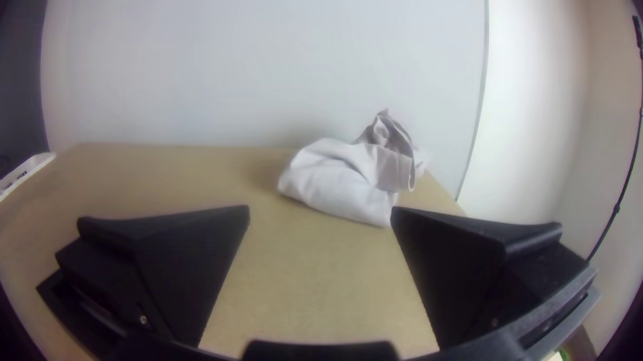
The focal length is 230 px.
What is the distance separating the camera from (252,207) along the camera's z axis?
0.330m

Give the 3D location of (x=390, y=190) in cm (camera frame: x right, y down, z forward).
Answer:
(11.1, 6.1, 36.1)

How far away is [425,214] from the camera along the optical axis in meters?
0.079

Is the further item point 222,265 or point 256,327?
point 256,327

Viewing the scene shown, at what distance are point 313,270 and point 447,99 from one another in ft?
2.155

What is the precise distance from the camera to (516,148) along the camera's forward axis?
2.316 feet

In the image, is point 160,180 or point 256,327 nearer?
point 256,327

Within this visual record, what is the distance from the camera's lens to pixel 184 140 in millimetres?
673

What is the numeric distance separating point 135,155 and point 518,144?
4.420 ft

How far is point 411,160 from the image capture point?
1.099ft

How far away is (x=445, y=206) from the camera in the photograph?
0.342m

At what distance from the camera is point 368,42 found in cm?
58.5

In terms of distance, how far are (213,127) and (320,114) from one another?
0.338m

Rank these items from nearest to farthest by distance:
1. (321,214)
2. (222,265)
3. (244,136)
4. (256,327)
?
(222,265), (256,327), (321,214), (244,136)

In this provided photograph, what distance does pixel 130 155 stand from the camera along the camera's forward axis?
0.477 meters

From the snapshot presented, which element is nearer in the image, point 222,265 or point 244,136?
point 222,265

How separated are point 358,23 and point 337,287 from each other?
0.622 m

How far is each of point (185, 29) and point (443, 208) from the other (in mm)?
812

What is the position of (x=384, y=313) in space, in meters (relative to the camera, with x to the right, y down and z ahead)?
(0.059, 0.152, 0.174)

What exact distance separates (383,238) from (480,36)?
0.731 meters

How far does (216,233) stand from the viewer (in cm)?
7.5

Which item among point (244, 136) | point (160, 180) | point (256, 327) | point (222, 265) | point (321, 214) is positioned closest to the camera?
point (222, 265)

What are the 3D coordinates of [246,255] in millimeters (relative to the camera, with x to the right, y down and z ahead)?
(-88, 119, 239)
